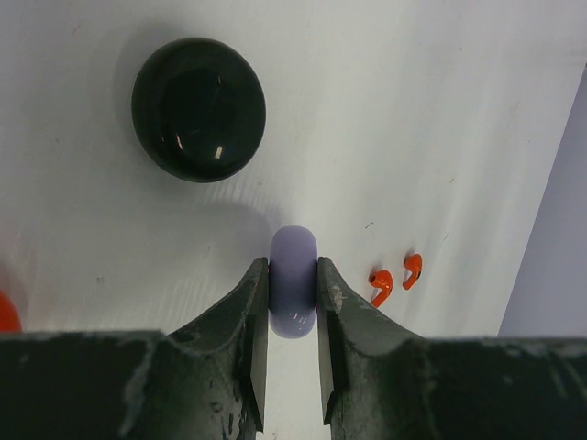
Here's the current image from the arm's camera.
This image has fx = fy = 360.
Prompt: Checking: how far is the purple disc at column 293, row 243 from my camera right now?
Response: Its depth is about 145 mm.

Prompt: Check the photo: how much farther is the spot at pixel column 310, row 396 than the spot at pixel column 437, row 374?
Response: It's 211 mm deeper.

Prompt: What's the depth of the spot at pixel column 266, row 199 in this frame?
Response: Approximately 172 mm.

Prompt: What's the depth of the spot at pixel column 142, row 304 in this frame?
Response: Depth: 140 mm.

Prompt: Is the spot at pixel column 17, row 57 nearer than 200 mm to the camera or not? (yes/no)
Response: yes

Prompt: So how far is the purple disc at column 293, row 243 from the spot at pixel column 437, row 374?
Response: Roughly 114 mm in a straight line.

Prompt: distance from camera to the spot at pixel column 236, row 133?
Response: I'd say 129 mm.

Prompt: What is the depth value of the spot at pixel column 331, row 38?
Response: 176 mm from the camera.

